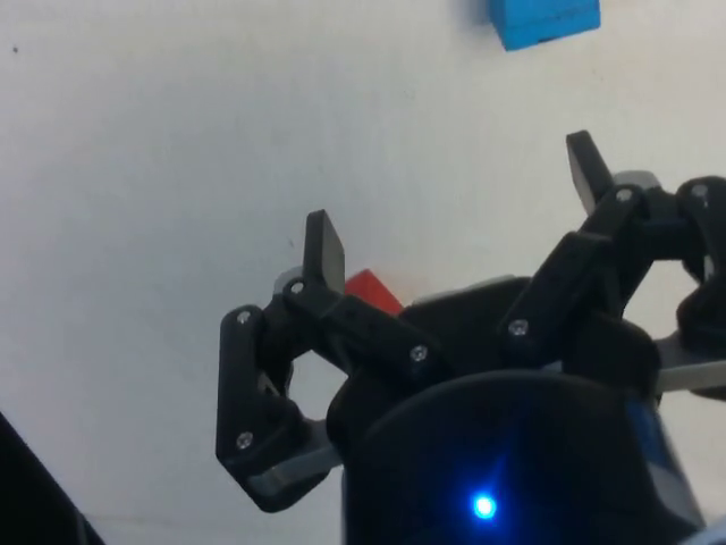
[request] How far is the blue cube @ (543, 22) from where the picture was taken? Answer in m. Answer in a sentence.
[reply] The distance between the lens and the blue cube @ (543, 22) is 0.357 m.
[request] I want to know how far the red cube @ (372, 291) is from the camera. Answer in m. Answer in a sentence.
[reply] The red cube @ (372, 291) sits 0.503 m from the camera.
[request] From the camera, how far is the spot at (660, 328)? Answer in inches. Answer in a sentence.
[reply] The camera sees the spot at (660, 328) at a depth of 22.1 in.
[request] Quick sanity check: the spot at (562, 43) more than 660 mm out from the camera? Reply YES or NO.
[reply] NO
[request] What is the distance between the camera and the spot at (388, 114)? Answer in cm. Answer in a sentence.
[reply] The range from the camera to the spot at (388, 114) is 44.0 cm.
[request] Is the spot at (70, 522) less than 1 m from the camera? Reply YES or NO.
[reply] YES
